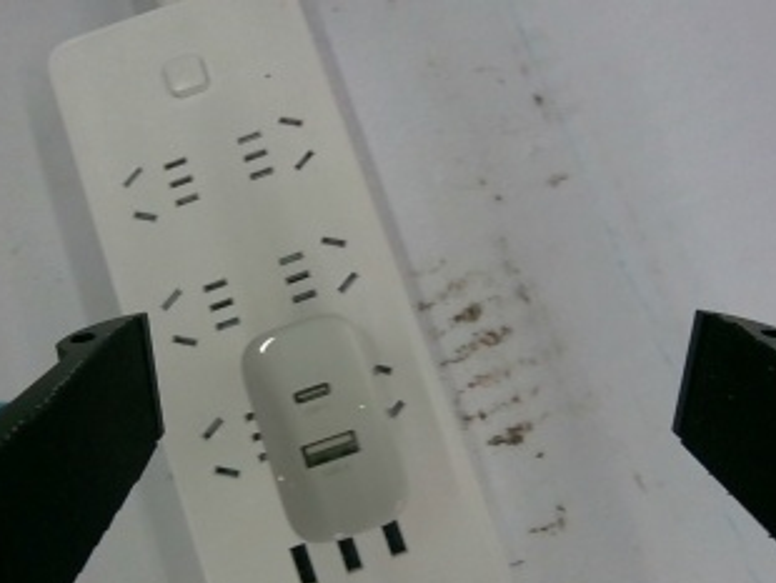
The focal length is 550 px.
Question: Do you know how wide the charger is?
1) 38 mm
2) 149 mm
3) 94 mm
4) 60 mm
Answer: 1)

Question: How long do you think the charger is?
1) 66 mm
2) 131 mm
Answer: 1)

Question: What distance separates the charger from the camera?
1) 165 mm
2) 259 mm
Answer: 1)

